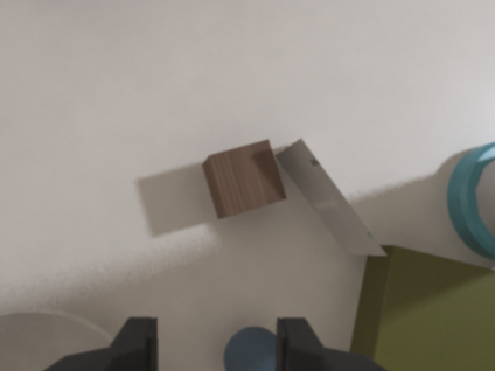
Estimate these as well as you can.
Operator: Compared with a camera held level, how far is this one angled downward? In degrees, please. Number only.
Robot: 77
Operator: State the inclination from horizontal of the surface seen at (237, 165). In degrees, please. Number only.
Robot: 0
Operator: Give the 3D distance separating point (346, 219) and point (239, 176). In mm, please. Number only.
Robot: 72
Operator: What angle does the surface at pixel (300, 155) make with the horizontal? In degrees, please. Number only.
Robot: 90
